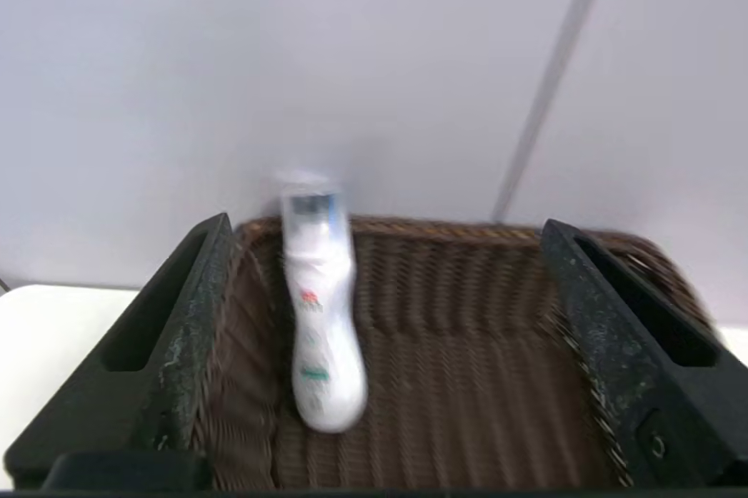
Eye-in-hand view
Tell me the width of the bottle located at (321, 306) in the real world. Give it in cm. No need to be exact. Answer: 4cm
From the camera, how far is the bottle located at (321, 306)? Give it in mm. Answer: 287mm, roughly.
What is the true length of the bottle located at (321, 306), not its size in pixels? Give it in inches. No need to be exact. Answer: It's 7in long.
